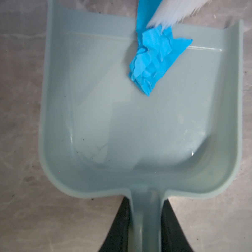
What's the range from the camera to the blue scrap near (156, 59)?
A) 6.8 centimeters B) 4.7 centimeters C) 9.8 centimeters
C) 9.8 centimeters
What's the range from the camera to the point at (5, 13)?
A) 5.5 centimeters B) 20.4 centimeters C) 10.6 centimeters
C) 10.6 centimeters
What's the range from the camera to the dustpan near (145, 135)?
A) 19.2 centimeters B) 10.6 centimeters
B) 10.6 centimeters
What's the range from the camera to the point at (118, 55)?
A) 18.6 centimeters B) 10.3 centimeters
B) 10.3 centimeters
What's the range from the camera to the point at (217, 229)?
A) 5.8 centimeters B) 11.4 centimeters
B) 11.4 centimeters
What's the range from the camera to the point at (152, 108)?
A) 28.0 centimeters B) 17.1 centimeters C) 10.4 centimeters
C) 10.4 centimeters
